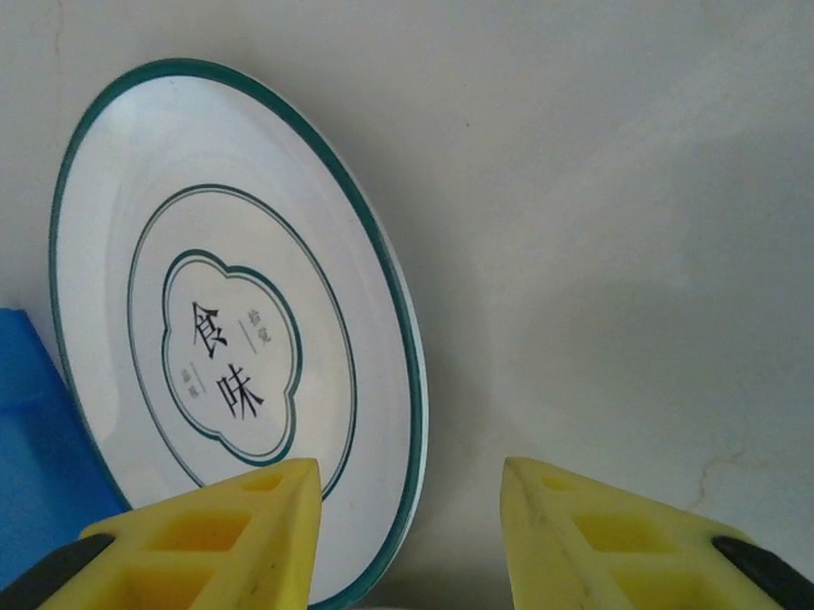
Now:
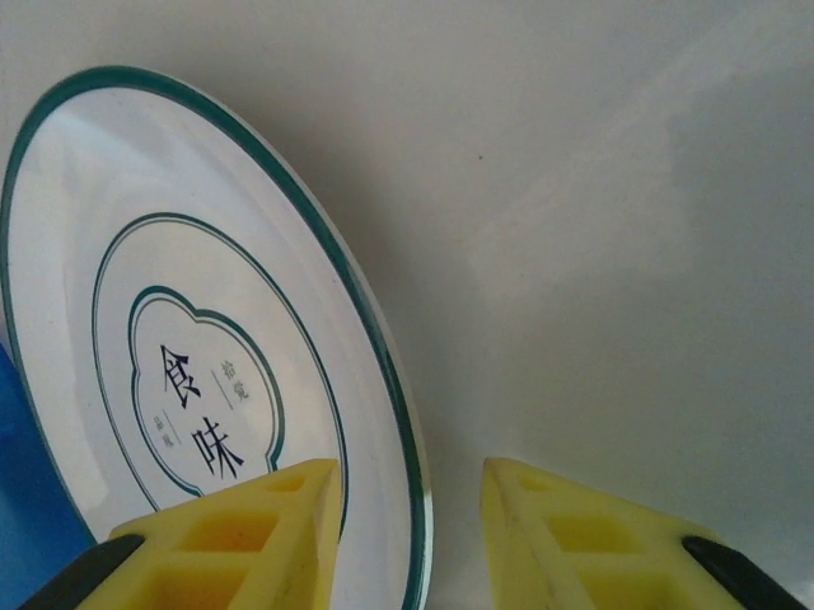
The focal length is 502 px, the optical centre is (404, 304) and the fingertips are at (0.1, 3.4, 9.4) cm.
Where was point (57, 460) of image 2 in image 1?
[87, 415]
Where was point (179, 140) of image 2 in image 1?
[226, 118]
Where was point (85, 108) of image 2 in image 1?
[143, 96]
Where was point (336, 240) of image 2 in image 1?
[367, 205]
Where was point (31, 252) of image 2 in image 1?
[78, 226]
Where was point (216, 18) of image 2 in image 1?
[256, 22]
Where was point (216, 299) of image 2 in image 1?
[247, 256]
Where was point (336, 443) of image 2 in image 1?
[348, 379]
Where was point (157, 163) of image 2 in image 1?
[202, 140]
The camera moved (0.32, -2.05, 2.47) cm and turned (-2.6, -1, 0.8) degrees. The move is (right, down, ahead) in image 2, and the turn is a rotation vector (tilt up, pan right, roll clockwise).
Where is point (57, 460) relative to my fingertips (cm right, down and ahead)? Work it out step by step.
Same point in image 1: (87, 415)
Lens distortion: small
With the camera's turn undone = (87, 415) rotated by (2.6, 1, -0.8) degrees = (103, 395)
Shift in y = 395 − 460 = -65 px
Pixels from centre = 395 − 304 = 91 px
Depth = (focal length × move down − pixels from centre × move ahead) / shift = (502 × (-2.05) − 91 × 2.47) / (-65) = (-1029.1 − 224.77) / (-65) = -1253.87 / (-65) = 19.3 cm
Right of the camera ≈ -13.5 cm
Down from the camera ≈ 6.1 cm
Offset = (right, down, depth) − fingertips = (-13.5, 6.1, 19.3) − (0.1, 3.4, 9.4) = (-13.6, 2.7, 9.9) cm
Between the fingers? no
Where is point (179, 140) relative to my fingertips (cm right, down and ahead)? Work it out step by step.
Same point in image 1: (226, 118)
Lens distortion: small
With the camera's turn undone = (226, 118) rotated by (2.6, 1, -0.8) degrees = (230, 95)
Shift in x = 230 − 179 = 51 px
Pixels from centre = 230 − 404 = -174 px
Depth = (focal length × move right − pixels from centre × move ahead) / shift = (502 × 0.32 − (-174) × 2.47) / 51 = (160.64 − (-429.78)) / 51 = 590.42 / 51 = 11.6 cm
Right of the camera = (x − centre x) × depth / focal length = (179 − 404) × 11.6 / 502 = -5.2 cm
Down from the camera = (y − centre y) × depth / focal length = (140 − 304) × 11.6 / 502 = -3.8 cm
Offset = (right, down, depth) − fingertips = (-5.2, -3.8, 11.6) − (0.1, 3.4, 9.4) = (-5.3, -7.2, 2.2) cm
Between the fingers? no
